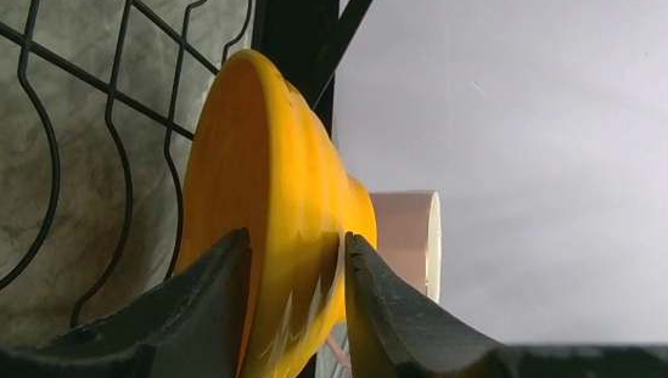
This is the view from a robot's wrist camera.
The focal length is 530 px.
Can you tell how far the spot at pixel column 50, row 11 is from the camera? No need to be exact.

170 mm

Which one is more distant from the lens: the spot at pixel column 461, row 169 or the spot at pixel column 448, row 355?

The spot at pixel column 461, row 169

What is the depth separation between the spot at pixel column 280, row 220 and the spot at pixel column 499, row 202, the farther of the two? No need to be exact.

461 mm

